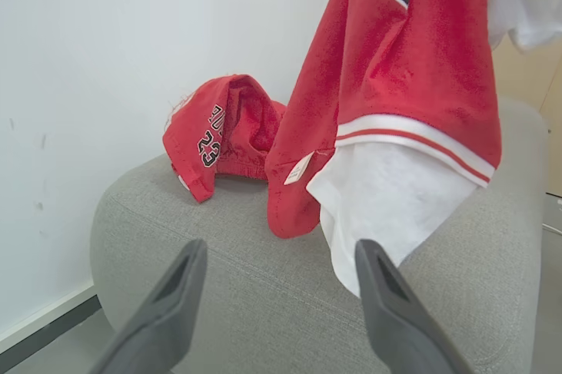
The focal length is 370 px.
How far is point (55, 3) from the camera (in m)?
0.486
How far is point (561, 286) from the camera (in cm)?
97.6
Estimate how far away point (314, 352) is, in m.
0.368
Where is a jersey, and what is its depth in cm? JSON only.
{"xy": [400, 85], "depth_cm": 24.4}
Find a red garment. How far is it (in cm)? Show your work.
Location: (224, 130)
Opposite edges: (208, 81), (242, 176)
Size in the image = sqrt((242 - 208)^2 + (176 - 81)^2) = 101 px
Actual size ≈ 11.9 cm
Depth = focal length * actual size / size in the image = 370 * 11.9 / 101 = 43.6 cm
